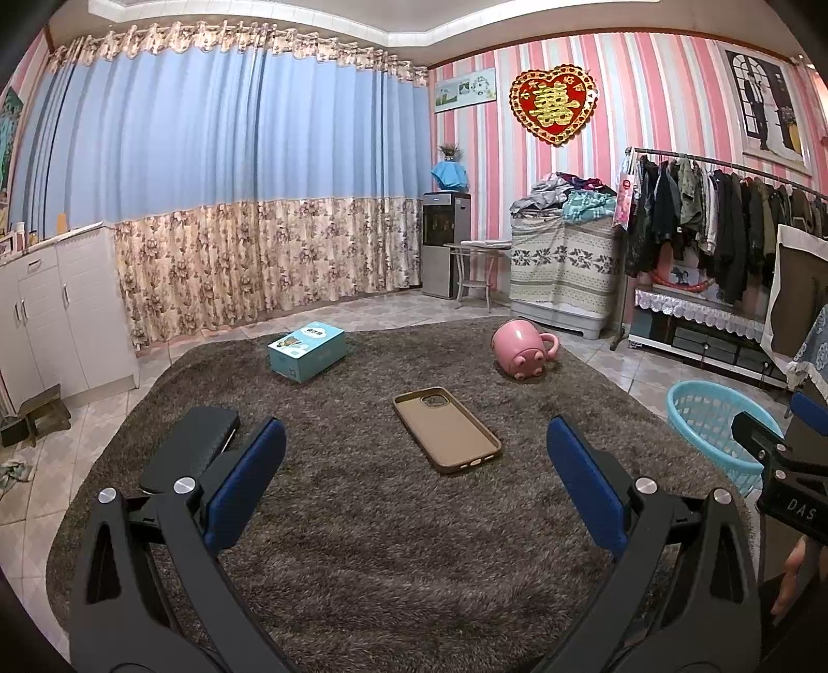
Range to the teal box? 46.3cm
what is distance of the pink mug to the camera 44.4cm
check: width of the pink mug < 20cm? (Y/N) Y
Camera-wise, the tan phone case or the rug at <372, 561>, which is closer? The rug
